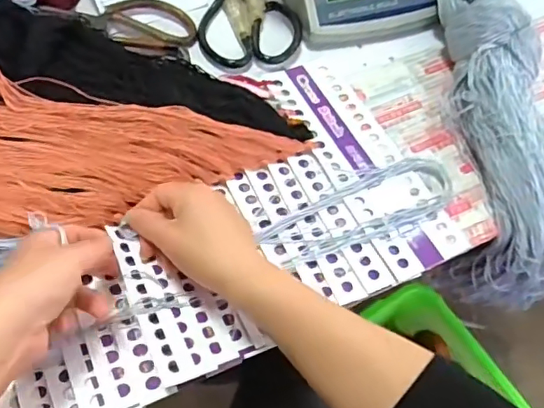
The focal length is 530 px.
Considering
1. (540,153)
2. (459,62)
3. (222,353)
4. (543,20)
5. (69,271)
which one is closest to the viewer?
(69,271)

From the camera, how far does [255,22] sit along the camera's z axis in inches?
22.37

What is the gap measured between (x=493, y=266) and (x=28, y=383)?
0.440 meters

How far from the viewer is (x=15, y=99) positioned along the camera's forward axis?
1.421ft

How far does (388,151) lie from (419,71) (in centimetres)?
11.8

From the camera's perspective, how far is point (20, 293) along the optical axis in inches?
11.78

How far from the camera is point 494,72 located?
538mm

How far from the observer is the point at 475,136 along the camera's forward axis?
54.1 centimetres

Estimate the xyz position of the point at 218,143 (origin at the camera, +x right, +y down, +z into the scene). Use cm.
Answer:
(-4.9, -5.5, 47.2)

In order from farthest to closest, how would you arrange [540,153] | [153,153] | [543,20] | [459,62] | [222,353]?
[543,20]
[459,62]
[540,153]
[153,153]
[222,353]

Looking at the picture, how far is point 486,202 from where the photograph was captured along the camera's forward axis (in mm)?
529

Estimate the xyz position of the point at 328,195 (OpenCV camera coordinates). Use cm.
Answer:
(5.0, -0.8, 49.6)

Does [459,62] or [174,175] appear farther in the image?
[459,62]

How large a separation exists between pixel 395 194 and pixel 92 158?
27.7cm

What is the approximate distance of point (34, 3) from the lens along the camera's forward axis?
504 mm

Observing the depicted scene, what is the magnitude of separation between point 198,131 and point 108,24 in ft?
0.591

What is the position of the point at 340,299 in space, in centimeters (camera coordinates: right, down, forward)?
(5.5, 8.0, 45.2)

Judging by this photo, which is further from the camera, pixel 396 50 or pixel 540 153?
pixel 396 50

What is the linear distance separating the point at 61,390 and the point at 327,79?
1.287 feet

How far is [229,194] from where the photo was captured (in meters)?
0.477

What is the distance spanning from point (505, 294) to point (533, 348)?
0.716 m

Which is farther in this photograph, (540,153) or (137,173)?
(540,153)

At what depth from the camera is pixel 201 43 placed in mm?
560
